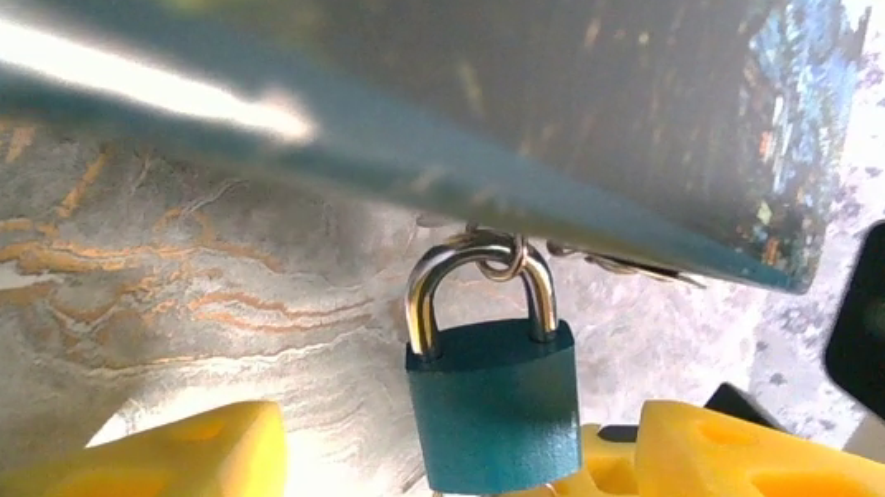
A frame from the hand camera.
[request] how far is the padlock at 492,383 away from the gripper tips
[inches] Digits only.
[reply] 0.5
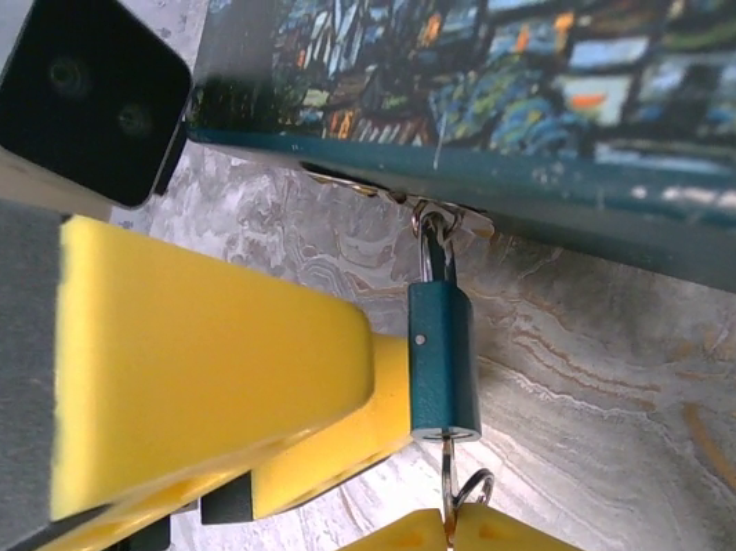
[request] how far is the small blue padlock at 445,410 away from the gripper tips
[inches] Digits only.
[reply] 1.0
